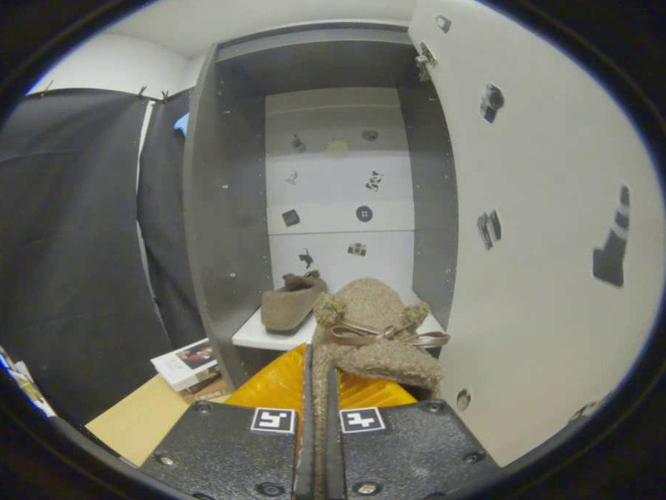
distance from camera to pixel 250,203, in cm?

44.9 centimetres

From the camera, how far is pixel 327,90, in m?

0.472 metres

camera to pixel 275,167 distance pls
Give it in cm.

51.5 centimetres

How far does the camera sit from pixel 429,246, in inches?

16.4 inches

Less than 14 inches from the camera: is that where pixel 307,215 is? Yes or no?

no

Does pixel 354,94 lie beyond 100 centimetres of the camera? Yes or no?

no

